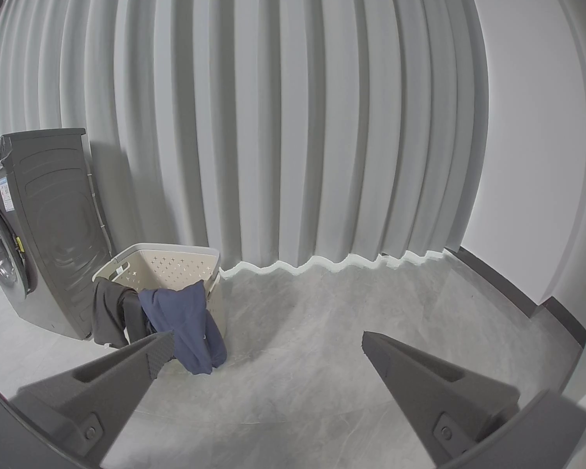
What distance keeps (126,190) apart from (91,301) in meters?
0.58

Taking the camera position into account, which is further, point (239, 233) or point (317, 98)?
point (239, 233)

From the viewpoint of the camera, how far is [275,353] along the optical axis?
662mm

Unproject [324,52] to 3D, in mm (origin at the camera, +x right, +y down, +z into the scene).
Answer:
(175, -831, 743)

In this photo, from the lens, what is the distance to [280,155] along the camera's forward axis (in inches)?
36.38

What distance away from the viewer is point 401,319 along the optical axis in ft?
2.69

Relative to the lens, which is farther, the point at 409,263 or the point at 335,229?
the point at 409,263

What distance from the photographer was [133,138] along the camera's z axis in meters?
0.70

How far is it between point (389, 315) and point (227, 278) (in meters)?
0.81

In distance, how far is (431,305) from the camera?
891 millimetres

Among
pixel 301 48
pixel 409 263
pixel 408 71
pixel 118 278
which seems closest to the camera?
pixel 118 278

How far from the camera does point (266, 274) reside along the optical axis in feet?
3.60

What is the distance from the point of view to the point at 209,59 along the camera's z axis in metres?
0.62

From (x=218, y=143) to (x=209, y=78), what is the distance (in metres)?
0.28

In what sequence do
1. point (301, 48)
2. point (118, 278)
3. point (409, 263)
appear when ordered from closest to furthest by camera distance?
point (118, 278) → point (301, 48) → point (409, 263)

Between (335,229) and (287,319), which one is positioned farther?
(335,229)

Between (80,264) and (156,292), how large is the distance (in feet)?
1.79

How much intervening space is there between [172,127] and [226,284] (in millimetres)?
792

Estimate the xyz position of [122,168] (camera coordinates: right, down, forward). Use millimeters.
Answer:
(-857, -341, 787)

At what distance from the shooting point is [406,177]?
103.3cm

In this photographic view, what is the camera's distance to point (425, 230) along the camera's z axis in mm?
1197

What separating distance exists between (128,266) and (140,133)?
61.3cm

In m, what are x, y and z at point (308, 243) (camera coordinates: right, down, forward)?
(0.083, 0.049, 1.112)
